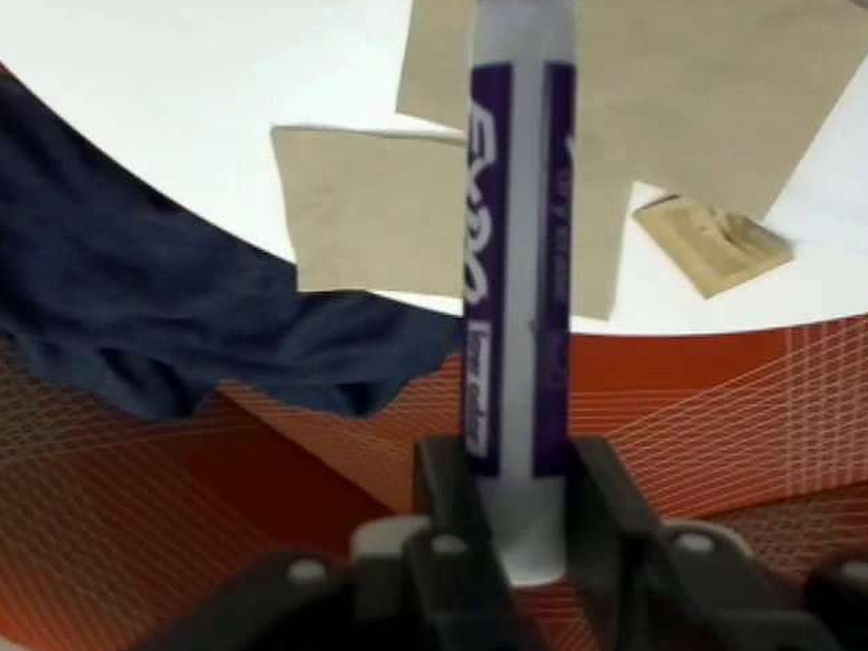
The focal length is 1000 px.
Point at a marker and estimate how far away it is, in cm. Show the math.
Pixel: (542, 101)
Edge pixels: (467, 240), (570, 243)
Apparent size = √((570 - 467)² + (243 - 240)²) = 103 px
Actual size ≈ 1.7 cm
Depth = focal length × actual size / apparent size = 1000 × 1.7 / 103 = 16.5 cm
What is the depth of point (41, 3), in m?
0.44
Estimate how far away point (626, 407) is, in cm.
102.1
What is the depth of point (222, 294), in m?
0.93
